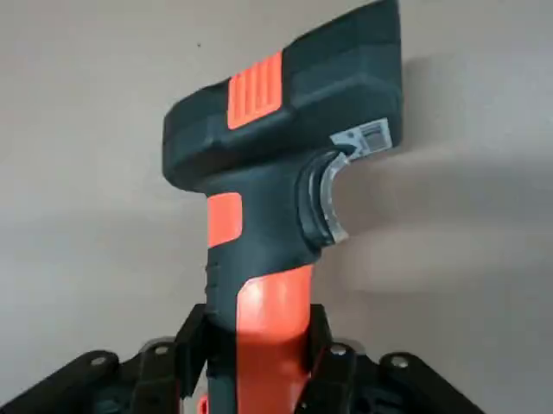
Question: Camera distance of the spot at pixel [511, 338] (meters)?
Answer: Relative to the camera, the spot at pixel [511, 338] sits at a depth of 0.17 m.

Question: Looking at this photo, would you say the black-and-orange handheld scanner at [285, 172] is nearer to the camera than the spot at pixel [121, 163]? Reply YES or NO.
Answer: YES

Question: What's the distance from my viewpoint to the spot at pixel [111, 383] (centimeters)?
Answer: In camera coordinates, the spot at pixel [111, 383] has a depth of 10 cm.

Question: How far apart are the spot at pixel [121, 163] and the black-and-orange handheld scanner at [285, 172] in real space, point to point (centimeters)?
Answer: As the crow flies, the spot at pixel [121, 163] to the black-and-orange handheld scanner at [285, 172] is 12 cm.

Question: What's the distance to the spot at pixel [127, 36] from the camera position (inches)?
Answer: The estimated depth of the spot at pixel [127, 36] from the camera is 7 in.

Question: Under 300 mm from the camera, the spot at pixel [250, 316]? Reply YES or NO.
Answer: YES

